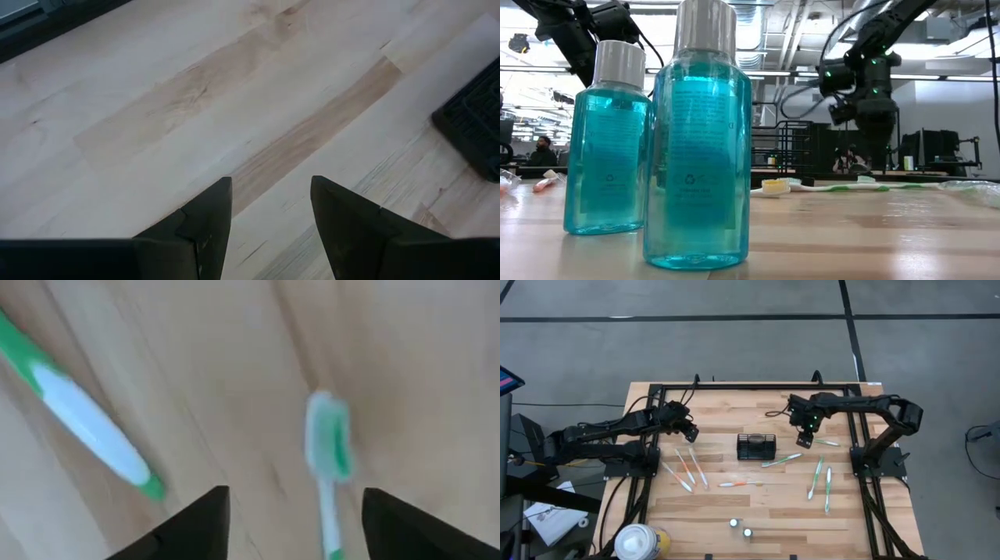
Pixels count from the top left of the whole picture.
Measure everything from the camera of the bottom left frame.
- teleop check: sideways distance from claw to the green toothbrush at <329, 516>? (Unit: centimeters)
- Something like 1.8 cm right.
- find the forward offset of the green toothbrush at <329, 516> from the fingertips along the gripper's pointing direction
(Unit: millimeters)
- The green toothbrush at <329, 516> is 37 mm ahead.
